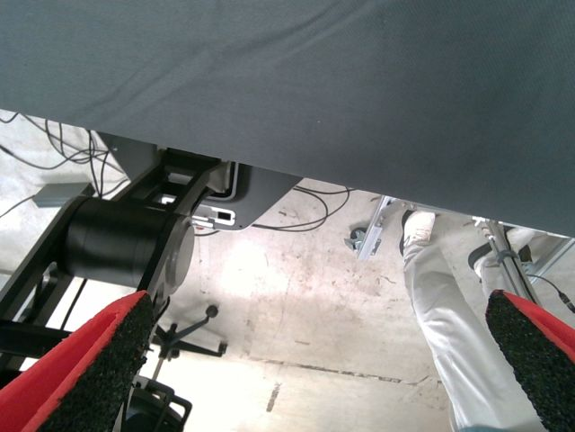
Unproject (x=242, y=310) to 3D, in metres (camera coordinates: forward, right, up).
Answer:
(1.766, -0.243, -0.450)

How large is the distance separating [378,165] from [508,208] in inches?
3.43

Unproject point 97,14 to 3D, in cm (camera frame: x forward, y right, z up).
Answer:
(15.7, -8.8, 9.5)

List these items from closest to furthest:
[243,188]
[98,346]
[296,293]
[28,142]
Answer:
1. [98,346]
2. [243,188]
3. [28,142]
4. [296,293]

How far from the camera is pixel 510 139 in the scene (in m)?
0.179

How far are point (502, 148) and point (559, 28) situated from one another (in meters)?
0.057

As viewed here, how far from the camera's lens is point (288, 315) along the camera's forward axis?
175.7cm

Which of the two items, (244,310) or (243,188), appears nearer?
(243,188)

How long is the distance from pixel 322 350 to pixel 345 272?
2.179ft

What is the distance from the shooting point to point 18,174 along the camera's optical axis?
1.282m

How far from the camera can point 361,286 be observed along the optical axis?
156.9 cm

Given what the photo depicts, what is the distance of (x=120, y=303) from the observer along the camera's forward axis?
0.087m

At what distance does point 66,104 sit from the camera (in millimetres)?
189

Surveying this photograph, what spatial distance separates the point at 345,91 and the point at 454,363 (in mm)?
912

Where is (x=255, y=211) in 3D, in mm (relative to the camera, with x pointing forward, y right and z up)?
(926, -91, 28)

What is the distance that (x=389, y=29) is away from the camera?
150mm

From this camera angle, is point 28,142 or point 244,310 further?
point 244,310

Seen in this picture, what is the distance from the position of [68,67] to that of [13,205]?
158.2 cm

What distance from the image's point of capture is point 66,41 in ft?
0.546

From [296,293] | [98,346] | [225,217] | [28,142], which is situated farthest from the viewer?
[296,293]

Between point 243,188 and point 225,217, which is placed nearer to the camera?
point 243,188

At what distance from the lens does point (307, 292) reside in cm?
162.6

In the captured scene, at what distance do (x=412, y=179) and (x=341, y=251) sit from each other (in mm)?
1252
